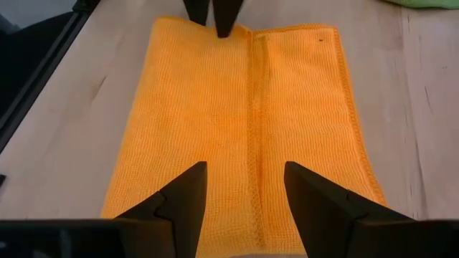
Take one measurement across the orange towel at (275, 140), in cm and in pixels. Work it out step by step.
Real size ≈ 19.2 cm
Endpoints: (125, 134), (363, 145)
Size in pixels = sqrt((363 - 125)^2 + (145 - 134)^2) = 238 px
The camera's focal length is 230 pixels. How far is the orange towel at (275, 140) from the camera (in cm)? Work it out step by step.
Depth = focal length * real size / size in pixels = 230 * 19.2 / 238 = 18.6 cm
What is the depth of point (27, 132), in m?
0.20
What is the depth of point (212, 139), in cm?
18.7
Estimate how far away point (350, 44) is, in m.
0.23
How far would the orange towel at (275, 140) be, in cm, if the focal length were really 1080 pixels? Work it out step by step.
Depth = focal length * real size / size in pixels = 1080 * 19.2 / 238 = 87.1 cm
